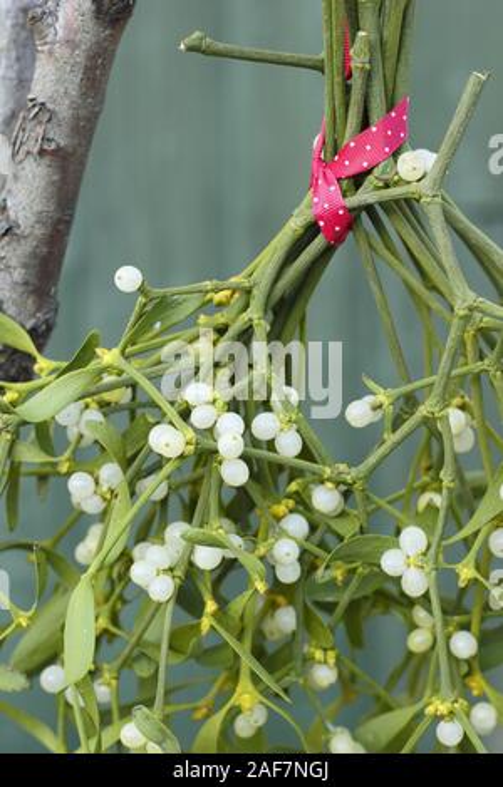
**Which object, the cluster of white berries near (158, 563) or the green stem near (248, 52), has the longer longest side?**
The green stem.

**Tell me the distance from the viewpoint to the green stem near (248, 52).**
~0.630 m.

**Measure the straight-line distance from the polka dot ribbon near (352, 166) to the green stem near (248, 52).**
~0.049 m.

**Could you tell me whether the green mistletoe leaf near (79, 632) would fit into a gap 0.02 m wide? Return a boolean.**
True

